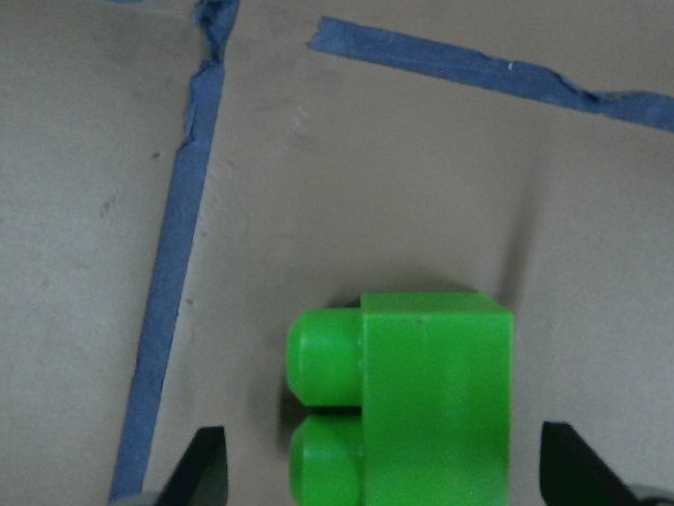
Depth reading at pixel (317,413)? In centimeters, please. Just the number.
15.9
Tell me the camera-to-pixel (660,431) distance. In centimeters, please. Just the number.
16.5
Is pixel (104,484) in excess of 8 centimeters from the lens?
yes
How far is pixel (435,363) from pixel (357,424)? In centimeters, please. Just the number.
3.2
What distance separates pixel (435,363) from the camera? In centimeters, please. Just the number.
12.8
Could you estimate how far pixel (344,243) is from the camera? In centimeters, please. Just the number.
16.1
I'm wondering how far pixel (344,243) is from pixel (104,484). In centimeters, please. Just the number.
11.2
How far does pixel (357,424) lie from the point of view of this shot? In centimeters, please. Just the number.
14.4
